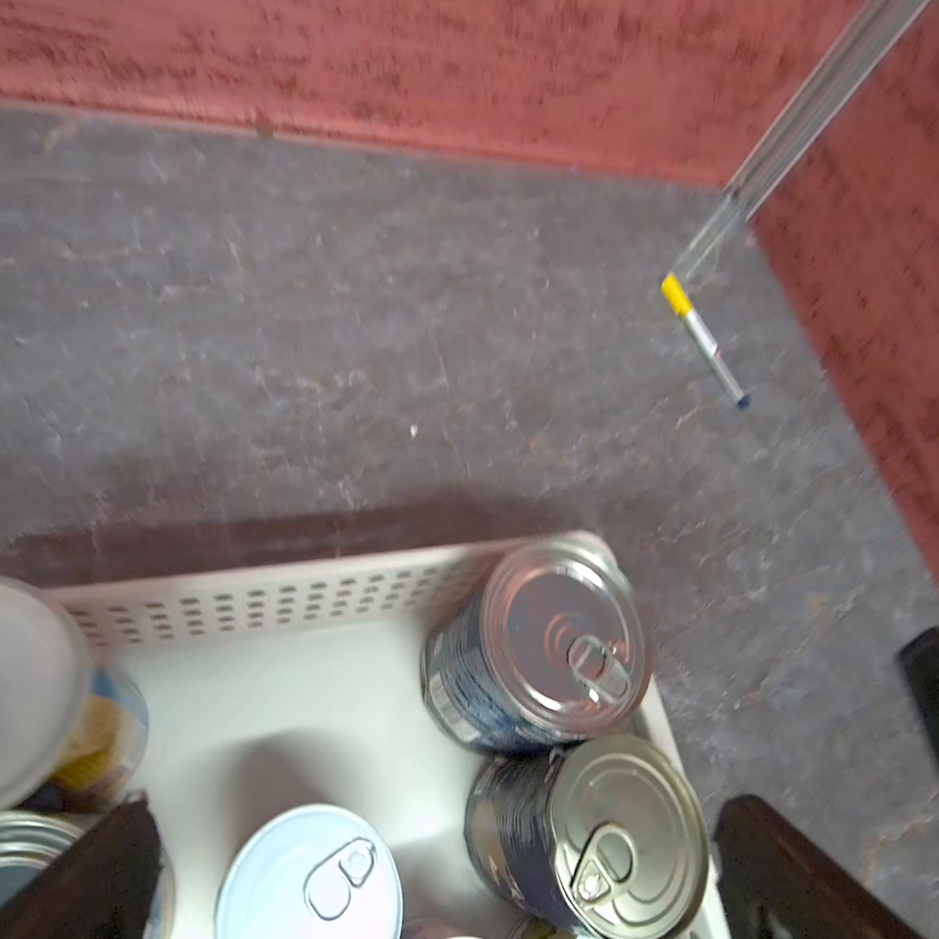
the can at pixel (x=583, y=820) sideways distance from gripper - 0.06 metres right
